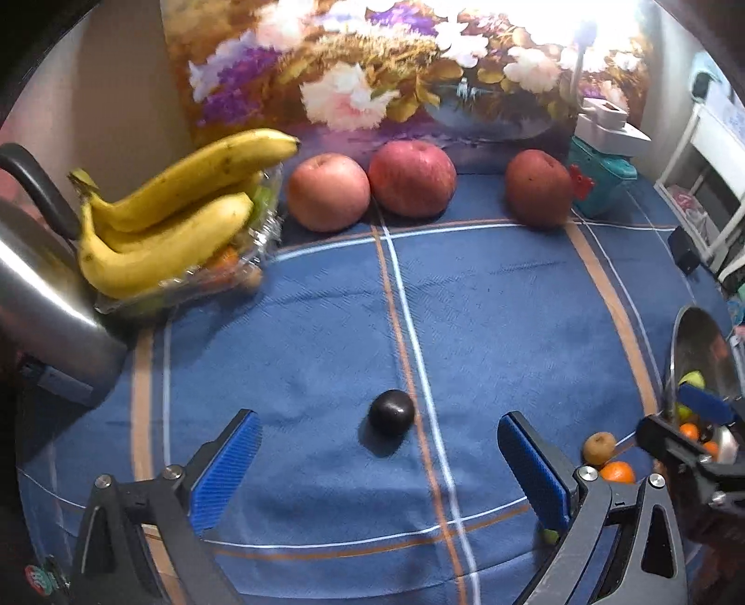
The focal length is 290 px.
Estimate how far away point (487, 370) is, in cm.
18.7
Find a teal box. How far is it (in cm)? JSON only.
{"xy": [601, 177], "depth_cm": 21.1}
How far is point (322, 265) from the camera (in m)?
0.225
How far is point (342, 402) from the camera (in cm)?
18.0
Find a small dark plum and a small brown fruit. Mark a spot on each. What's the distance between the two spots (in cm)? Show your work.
Small dark plum: pixel (391, 410), depth ≈ 15.9 cm
Small brown fruit: pixel (599, 448), depth ≈ 14.3 cm
Gap across the image ≈ 15.3 cm
Depth gap = 15.9 - 14.3 = 1.6 cm
Straight-line distance = sqrt(gap across the image^2 + depth gap^2) = sqrt(15.3^2 + 1.6^2) = 15.4 cm
